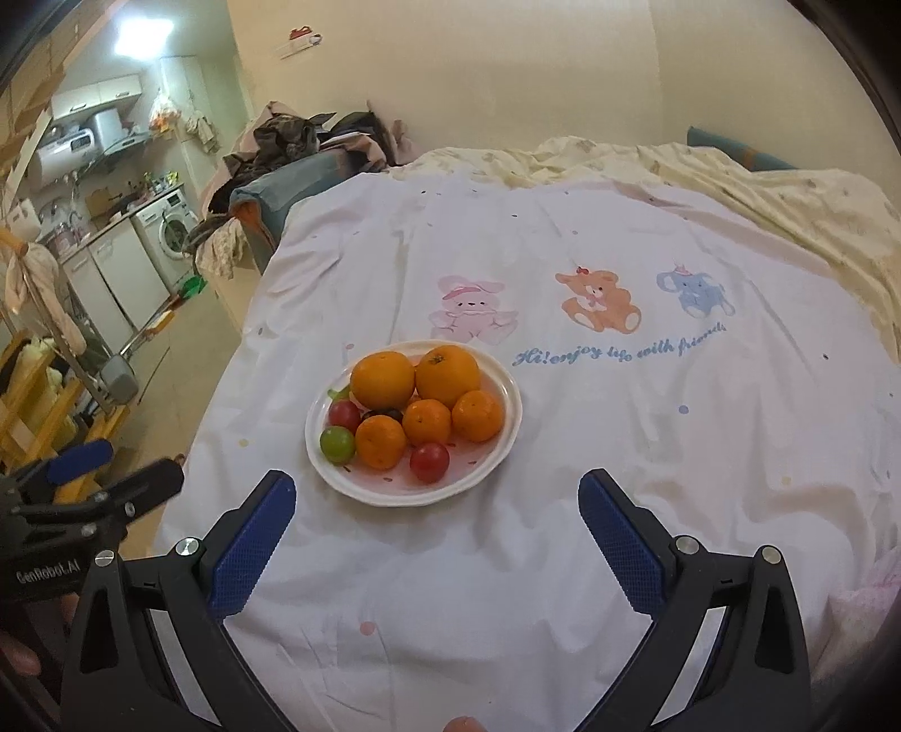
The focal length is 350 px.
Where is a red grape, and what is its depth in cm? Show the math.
Pixel: (429, 461)
Endpoints: (429, 442), (429, 482)
Apparent span = 482 − 442 = 40 px
True span ≈ 3.2 cm
Distance from the camera = focal length × true span / apparent span = 350 × 3.2 / 40 = 28.0 cm
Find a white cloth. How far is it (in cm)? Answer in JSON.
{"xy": [486, 624], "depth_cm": 17.3}
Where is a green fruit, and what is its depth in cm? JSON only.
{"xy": [336, 441], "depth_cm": 28.2}
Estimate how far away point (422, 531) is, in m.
0.243
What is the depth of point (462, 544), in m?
0.231
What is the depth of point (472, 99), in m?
1.199
